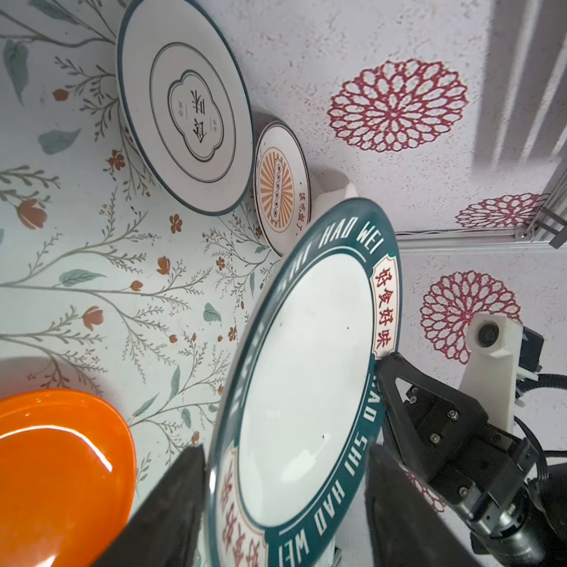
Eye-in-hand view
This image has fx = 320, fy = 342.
wrist camera: gripper needs up or down to point at the ringed white plate seen at (280, 168)? Format: JSON
Answer: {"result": "up"}
Would the gripper have to move left or right to meet the lettered plate seen at (303, 408)? Format: JSON
Answer: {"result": "right"}
The ringed white plate seen at (280, 168): how far in front of the fingers, along the direction the hand points? (Unit: mm) Format: JSON
Answer: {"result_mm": 427}
How far ahead along the tool axis is the lettered plate seen at (303, 408) from the TCP? (Unit: mm) Format: JSON
Answer: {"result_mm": 53}
